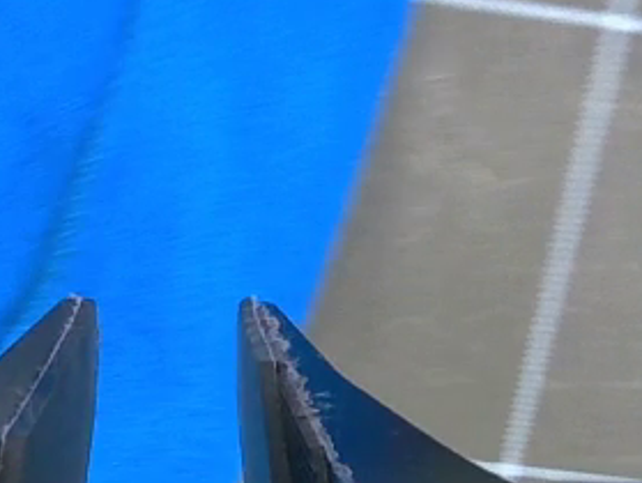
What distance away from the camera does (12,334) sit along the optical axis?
0.20 metres

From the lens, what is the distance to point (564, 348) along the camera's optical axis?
225 millimetres

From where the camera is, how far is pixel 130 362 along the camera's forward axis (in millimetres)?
204

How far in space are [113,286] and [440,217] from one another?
0.08 meters

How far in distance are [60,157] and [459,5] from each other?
93 mm

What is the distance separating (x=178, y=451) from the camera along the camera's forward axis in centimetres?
20.8

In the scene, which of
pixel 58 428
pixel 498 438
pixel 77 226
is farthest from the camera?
pixel 498 438

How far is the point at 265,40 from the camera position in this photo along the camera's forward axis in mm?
195

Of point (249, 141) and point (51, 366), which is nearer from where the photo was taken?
point (51, 366)

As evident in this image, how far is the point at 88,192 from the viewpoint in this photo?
0.645 feet

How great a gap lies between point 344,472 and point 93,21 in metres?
0.14

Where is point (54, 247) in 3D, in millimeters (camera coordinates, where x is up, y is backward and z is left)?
(-1, -198, 61)

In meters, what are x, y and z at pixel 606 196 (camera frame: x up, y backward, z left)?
(0.010, -0.217, -0.064)

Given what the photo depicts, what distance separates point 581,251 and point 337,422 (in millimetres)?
137

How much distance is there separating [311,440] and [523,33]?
0.14m

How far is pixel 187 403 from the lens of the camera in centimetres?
20.6

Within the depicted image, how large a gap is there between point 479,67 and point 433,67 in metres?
0.01

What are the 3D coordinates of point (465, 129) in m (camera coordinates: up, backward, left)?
(0.025, -0.209, -0.032)

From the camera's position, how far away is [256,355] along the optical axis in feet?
0.41

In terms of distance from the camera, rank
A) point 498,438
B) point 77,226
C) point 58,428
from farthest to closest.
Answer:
point 498,438
point 77,226
point 58,428

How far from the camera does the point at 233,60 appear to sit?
0.20 m

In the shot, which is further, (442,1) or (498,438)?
(498,438)
